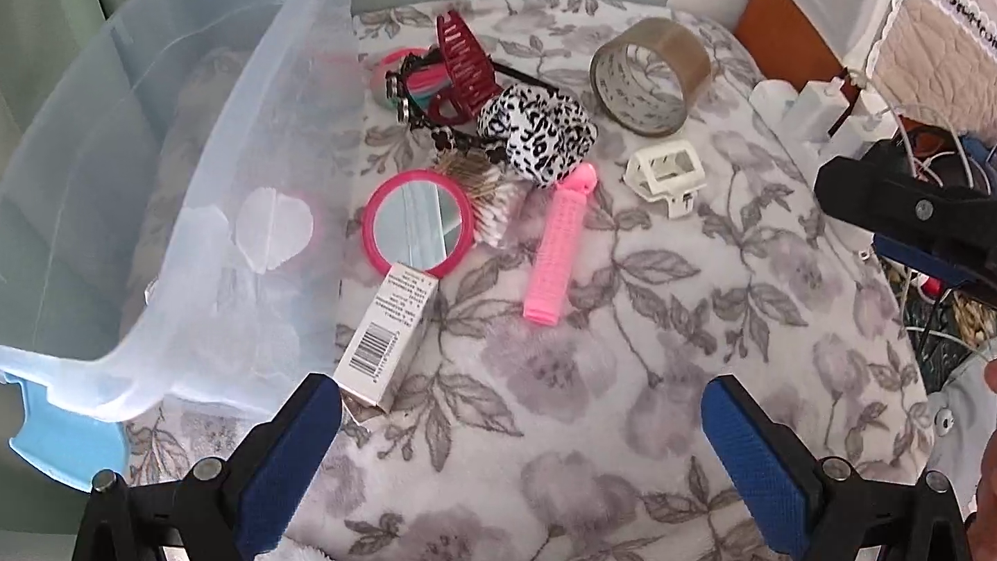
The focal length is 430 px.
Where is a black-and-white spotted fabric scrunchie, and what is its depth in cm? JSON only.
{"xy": [546, 128], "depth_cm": 26.0}
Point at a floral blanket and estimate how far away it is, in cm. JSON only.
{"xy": [542, 513], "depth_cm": 18.6}
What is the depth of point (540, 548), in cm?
17.7
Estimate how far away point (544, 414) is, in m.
0.213
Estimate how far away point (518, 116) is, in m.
0.257
